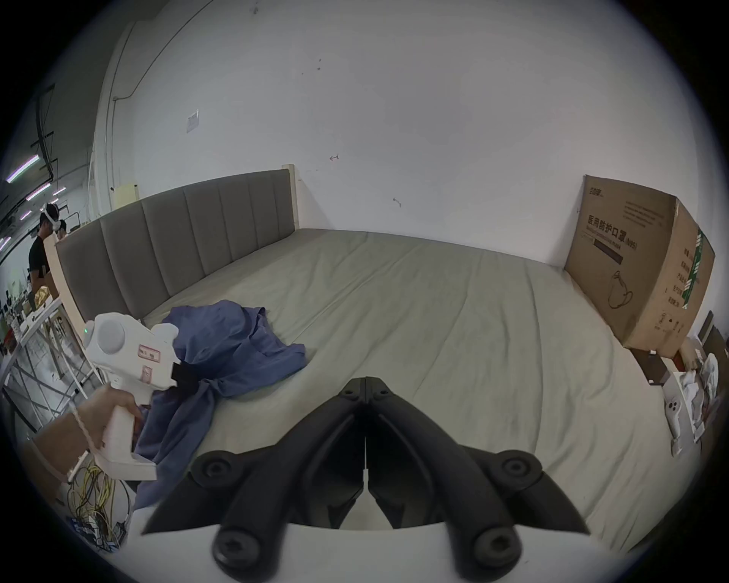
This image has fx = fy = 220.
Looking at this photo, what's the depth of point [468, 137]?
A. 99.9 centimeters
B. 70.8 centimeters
B
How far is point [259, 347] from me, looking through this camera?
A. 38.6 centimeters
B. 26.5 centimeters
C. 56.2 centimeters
A
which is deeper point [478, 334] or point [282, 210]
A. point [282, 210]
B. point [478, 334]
A
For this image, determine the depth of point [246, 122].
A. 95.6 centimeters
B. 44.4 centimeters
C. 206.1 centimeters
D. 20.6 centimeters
A
